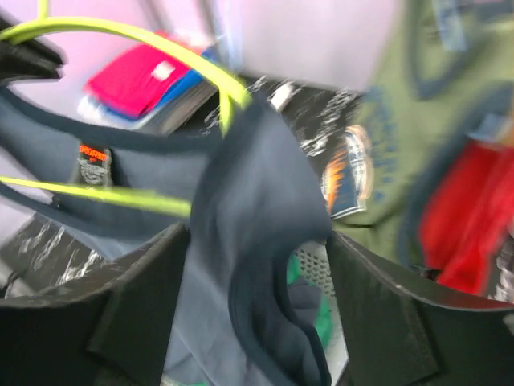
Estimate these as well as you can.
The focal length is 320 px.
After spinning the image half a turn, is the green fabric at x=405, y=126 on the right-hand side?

no

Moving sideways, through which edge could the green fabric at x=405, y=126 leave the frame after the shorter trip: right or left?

right

